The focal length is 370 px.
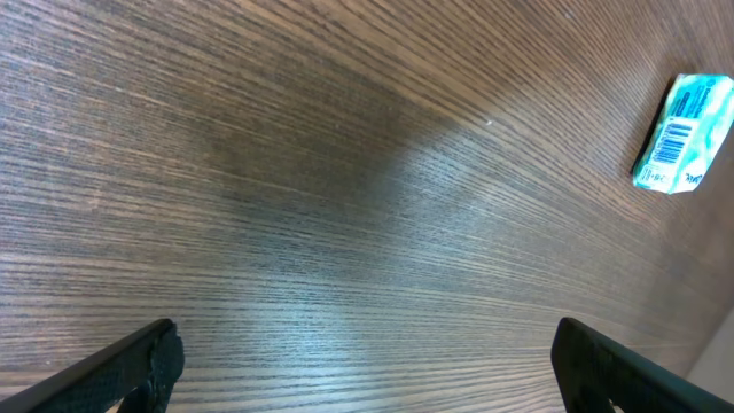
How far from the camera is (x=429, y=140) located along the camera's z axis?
15.5 centimetres

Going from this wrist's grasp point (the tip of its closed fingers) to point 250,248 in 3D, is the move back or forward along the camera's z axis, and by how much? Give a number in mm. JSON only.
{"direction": "forward", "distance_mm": 36}

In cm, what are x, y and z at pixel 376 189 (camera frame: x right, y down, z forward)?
(0.4, -0.7, 15.0)

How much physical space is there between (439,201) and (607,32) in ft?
0.414

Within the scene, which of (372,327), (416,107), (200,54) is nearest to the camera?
(200,54)

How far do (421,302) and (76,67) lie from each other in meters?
0.165

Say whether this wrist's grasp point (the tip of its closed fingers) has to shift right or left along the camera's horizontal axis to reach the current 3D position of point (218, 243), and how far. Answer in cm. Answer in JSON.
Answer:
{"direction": "left", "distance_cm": 4.9}

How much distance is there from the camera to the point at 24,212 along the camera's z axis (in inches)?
3.72

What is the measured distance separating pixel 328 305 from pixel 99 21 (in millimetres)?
122

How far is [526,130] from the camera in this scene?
185 mm

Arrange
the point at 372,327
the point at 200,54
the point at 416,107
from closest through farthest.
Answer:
the point at 200,54 < the point at 416,107 < the point at 372,327

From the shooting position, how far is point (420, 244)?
17.6 cm

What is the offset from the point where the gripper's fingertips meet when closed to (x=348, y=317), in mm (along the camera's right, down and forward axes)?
(-8, 16, 74)

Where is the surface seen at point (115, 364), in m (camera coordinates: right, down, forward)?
(-0.049, 0.031, 0.072)

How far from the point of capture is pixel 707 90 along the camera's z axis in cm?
22.2

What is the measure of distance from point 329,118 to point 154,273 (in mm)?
76

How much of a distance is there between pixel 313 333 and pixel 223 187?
0.257 ft

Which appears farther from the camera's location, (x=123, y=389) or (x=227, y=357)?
(x=227, y=357)

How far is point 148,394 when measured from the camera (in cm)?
8.3

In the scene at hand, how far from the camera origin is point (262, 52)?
10.9cm

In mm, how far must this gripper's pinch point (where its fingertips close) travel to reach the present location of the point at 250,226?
58

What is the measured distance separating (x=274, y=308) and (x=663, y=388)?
121 mm

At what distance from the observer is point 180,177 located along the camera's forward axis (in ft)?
0.363

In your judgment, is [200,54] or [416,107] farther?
[416,107]

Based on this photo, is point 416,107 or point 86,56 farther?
point 416,107

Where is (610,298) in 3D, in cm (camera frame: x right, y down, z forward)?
(21.9, 8.2, 33.3)

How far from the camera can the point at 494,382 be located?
27.4 cm
